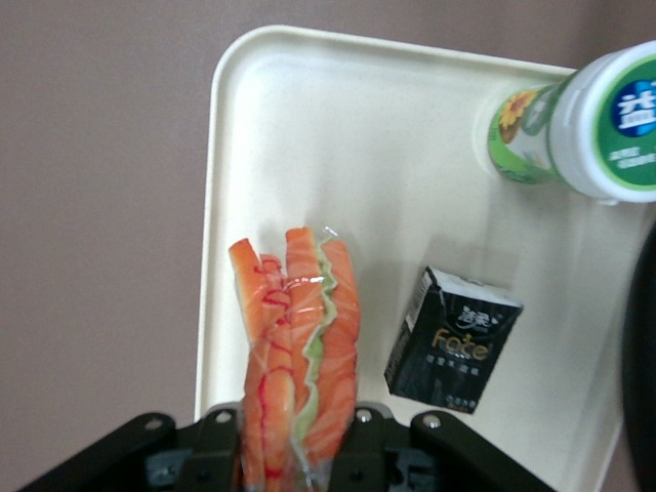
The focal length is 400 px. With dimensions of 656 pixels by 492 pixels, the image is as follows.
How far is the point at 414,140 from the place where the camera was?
0.702 ft

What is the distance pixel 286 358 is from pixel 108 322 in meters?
0.163

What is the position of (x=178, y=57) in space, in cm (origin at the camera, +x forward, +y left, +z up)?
(20.3, 8.0, 9.8)

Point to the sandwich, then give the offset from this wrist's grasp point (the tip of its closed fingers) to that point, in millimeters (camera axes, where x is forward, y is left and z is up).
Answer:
(297,347), offset (-24, 2, 20)

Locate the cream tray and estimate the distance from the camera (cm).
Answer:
[337, 133], 21.2 cm

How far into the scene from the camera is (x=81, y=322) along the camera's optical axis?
236 mm

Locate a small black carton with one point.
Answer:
(454, 338)

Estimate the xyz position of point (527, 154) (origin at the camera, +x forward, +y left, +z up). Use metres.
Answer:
(0.179, -0.089, 0.042)

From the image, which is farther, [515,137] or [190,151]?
[190,151]

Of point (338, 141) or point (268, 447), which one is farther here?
point (338, 141)

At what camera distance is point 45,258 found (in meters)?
0.227

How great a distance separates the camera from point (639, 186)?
0.138m

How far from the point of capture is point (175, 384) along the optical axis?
0.248 meters

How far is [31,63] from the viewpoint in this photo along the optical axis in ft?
0.662

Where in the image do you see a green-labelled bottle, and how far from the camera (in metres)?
(578, 129), 0.135 metres

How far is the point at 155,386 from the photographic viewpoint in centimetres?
24.8

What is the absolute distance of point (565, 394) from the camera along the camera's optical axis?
0.837 ft

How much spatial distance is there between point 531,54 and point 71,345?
1.026 ft

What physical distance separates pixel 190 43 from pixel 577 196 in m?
0.227

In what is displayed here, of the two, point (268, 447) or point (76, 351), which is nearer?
point (268, 447)

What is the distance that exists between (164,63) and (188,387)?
0.191 m
